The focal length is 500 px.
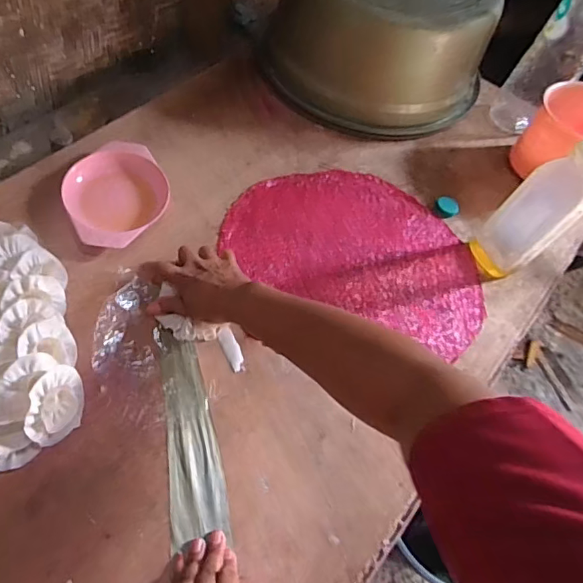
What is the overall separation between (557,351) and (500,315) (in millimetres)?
1368

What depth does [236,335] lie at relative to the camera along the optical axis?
619 millimetres

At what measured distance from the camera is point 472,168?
867 mm

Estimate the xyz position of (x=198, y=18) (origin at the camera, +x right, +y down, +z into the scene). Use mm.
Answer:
(-188, -559, 930)

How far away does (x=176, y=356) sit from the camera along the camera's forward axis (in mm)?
580

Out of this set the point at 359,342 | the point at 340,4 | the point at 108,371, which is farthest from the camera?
the point at 340,4

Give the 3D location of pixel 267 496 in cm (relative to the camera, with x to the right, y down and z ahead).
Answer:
(-3.1, 20.2, 53.9)

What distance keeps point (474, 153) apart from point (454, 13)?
0.232m

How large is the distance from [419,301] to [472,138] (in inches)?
14.21

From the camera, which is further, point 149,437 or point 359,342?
point 149,437

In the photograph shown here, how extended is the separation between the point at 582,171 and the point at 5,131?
0.854 meters

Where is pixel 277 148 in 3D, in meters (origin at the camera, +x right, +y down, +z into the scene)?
(-0.027, -0.236, 0.796)

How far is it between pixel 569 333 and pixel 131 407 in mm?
1811

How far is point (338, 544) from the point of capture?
0.537 meters

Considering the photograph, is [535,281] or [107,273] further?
[535,281]

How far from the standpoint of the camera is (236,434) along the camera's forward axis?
559mm

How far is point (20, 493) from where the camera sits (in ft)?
1.541

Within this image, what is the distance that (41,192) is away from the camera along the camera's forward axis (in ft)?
2.112

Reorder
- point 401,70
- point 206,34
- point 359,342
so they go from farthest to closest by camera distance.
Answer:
1. point 206,34
2. point 401,70
3. point 359,342

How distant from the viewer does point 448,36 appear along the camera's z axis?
772 millimetres

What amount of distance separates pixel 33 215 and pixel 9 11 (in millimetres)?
329

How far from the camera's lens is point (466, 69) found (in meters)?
0.857

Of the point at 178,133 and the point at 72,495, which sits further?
the point at 178,133
